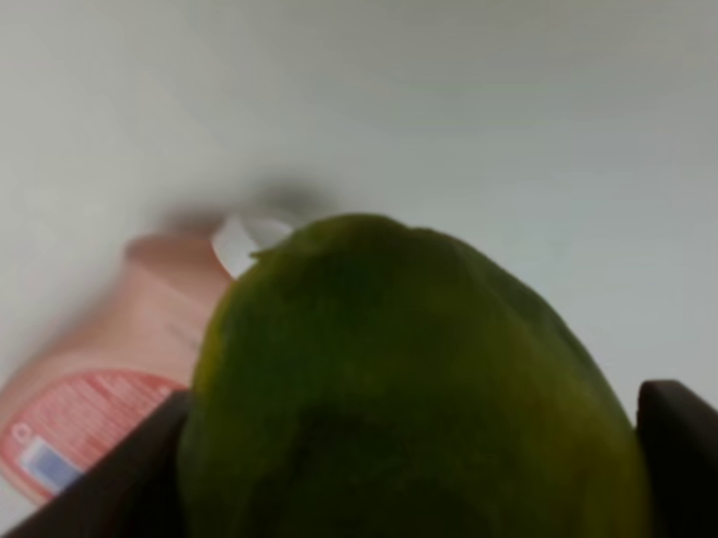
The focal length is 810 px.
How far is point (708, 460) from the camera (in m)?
0.10
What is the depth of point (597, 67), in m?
0.25
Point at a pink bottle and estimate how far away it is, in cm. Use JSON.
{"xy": [101, 365], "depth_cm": 24.1}
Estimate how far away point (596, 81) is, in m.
0.26
